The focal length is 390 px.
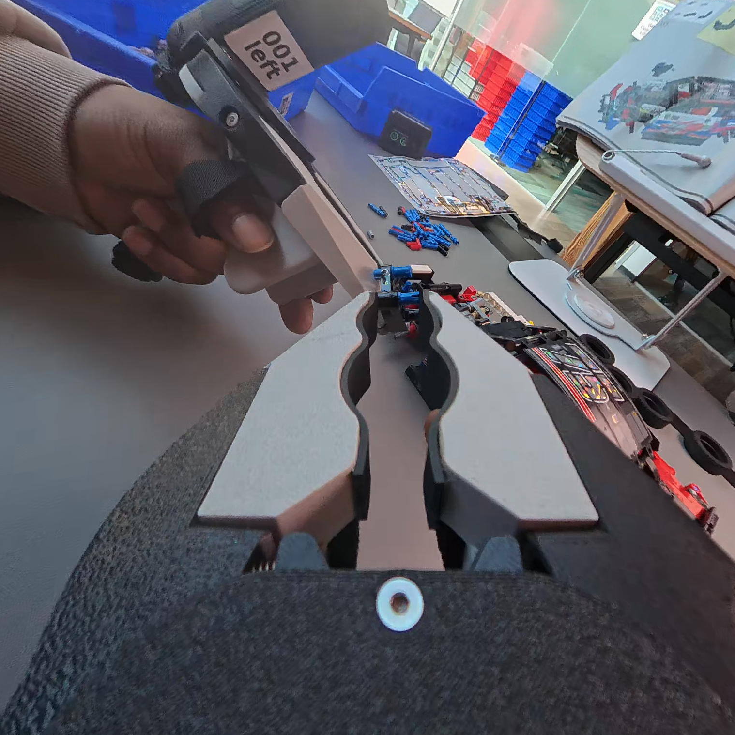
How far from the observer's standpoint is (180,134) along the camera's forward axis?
6.64 inches

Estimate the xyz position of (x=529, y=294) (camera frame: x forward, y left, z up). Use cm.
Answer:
(46.6, -20.6, 9.6)

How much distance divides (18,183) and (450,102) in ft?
2.219

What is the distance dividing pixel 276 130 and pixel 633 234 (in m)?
1.862

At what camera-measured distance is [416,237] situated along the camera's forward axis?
43.3 centimetres

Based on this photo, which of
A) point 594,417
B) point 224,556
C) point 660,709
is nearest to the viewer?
point 660,709

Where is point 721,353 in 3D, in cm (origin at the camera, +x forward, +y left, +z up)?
(304.0, -301.6, 13.9)

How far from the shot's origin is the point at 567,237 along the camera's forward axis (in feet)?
11.120

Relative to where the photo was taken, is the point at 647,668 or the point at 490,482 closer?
the point at 647,668

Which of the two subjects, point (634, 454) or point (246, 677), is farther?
point (634, 454)

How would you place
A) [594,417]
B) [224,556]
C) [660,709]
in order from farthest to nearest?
[594,417] > [224,556] > [660,709]

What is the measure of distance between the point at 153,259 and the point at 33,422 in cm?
8.5

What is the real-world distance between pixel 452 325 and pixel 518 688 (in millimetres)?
81

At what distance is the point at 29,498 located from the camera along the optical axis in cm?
16.1

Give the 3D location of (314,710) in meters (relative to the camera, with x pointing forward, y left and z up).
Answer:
(0.046, 0.005, -0.036)

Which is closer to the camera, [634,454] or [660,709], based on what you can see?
[660,709]

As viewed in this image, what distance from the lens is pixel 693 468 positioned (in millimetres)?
354

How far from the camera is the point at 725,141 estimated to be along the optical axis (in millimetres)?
334

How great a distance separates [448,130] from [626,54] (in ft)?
1.079

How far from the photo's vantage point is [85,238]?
248 mm

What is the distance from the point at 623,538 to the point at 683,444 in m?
0.424

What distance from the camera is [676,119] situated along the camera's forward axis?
0.365 m

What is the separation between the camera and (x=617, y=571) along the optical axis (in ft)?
0.186
